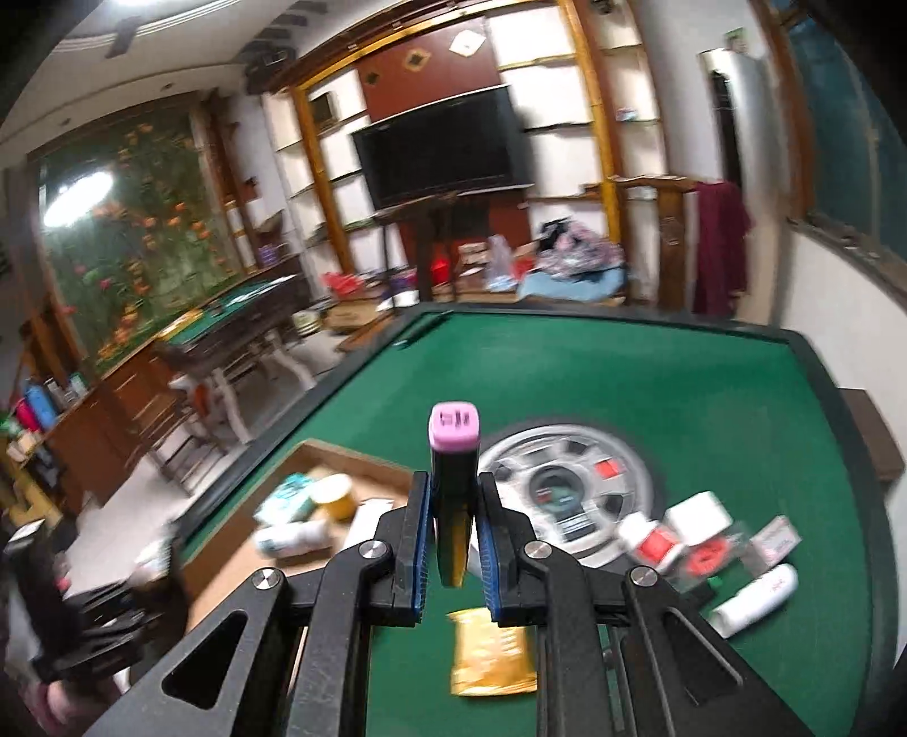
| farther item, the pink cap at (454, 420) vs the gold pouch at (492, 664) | gold pouch |
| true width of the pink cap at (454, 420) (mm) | 12 |
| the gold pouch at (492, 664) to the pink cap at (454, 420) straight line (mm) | 211 |
